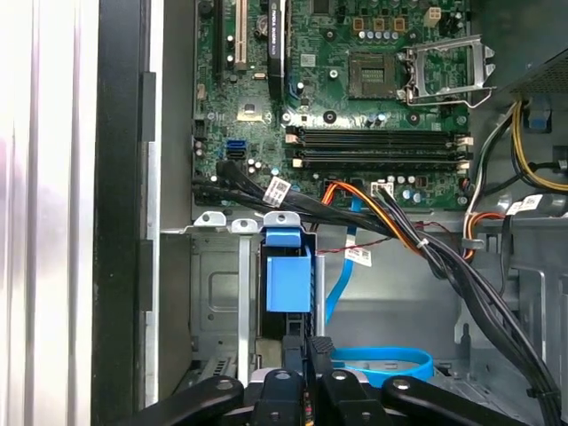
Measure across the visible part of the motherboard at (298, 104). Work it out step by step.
True size ≈ 24.0 cm
Edges: (195, 104), (466, 104)
Size in pixels = 466 − 195 = 271 px
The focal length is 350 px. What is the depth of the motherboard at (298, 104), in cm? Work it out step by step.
Depth = focal length × true size / size in pixels = 350 × 24.0 / 271 = 31.0 cm
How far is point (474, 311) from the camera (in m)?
0.214
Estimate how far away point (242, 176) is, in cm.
25.0
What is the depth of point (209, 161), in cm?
30.9
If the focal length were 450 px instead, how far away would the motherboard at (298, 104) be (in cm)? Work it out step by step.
Depth = focal length × true size / size in pixels = 450 × 24.0 / 271 = 39.9 cm
